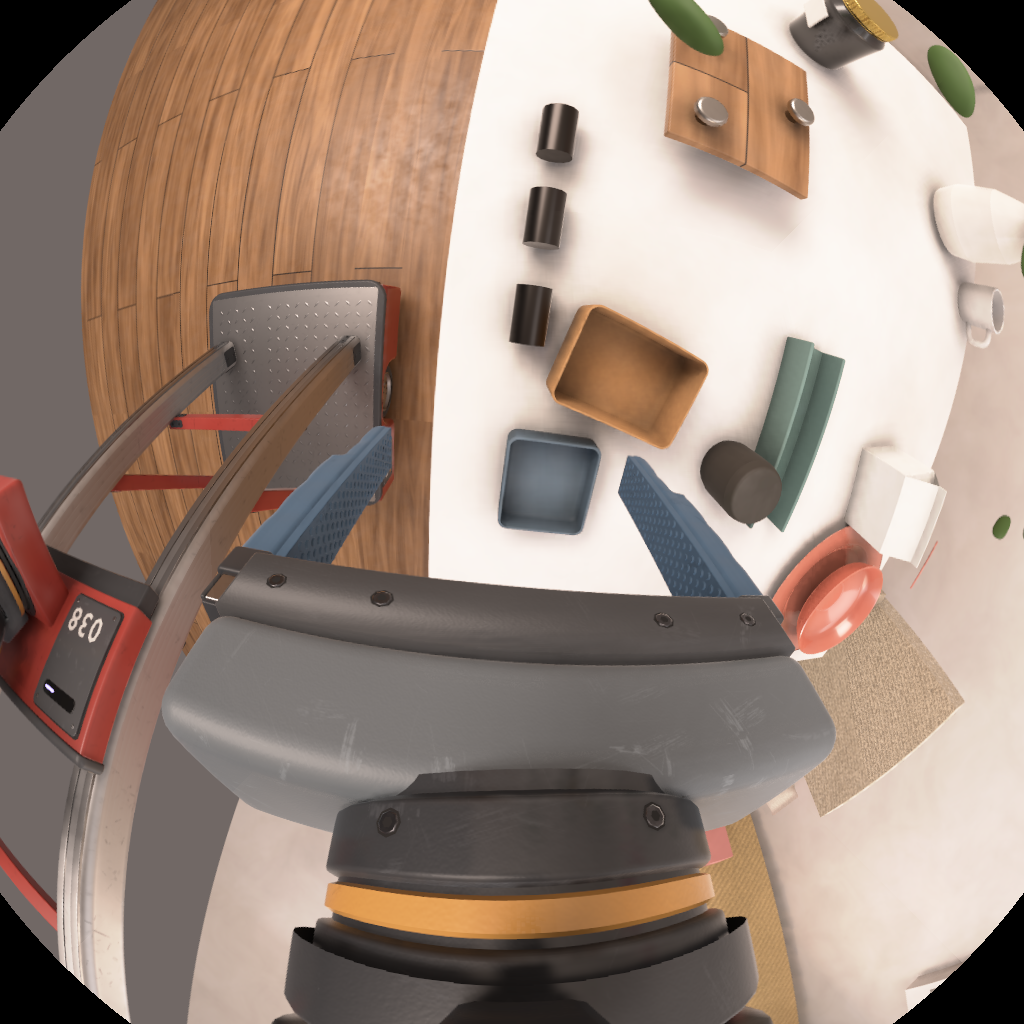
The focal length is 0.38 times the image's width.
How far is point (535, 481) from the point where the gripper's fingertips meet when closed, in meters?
0.194

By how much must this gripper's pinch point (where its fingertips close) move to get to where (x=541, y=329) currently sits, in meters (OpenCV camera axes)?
(0.026, -0.125, 0.091)

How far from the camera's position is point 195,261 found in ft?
2.504

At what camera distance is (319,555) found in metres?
0.118

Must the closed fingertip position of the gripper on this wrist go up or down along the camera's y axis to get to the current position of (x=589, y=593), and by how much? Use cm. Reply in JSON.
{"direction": "down", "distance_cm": 4.6}

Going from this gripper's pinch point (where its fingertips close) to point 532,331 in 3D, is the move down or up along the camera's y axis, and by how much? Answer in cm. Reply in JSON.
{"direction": "up", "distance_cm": 12.2}

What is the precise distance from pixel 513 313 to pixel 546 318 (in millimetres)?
28

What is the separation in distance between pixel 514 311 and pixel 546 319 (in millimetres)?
28

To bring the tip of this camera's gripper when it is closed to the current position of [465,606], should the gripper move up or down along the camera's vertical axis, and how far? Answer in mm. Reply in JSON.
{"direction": "down", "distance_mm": 47}

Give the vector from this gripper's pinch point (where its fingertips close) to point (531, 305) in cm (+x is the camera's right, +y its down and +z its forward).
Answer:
(1.8, -14.1, 7.8)

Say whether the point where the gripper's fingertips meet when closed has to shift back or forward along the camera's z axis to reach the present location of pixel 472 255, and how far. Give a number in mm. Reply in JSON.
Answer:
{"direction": "forward", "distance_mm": 82}

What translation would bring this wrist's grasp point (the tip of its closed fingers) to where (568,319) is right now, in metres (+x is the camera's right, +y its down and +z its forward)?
(0.053, -0.148, 0.113)

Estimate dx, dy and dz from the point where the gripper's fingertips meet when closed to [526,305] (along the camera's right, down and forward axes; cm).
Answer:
(1.4, -14.2, 7.9)

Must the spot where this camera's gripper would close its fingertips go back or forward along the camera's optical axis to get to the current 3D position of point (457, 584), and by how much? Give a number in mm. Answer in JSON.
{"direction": "back", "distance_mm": 128}

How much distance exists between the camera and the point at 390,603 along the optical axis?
0.231 feet

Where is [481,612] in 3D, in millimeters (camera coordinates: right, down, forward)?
(-6, 19, 72)

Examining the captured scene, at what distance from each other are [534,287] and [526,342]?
0.048m

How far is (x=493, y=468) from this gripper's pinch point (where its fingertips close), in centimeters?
18.9

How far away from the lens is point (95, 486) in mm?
394

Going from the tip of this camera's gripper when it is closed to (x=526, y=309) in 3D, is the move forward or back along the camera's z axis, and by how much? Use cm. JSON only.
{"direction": "forward", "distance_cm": 8.0}
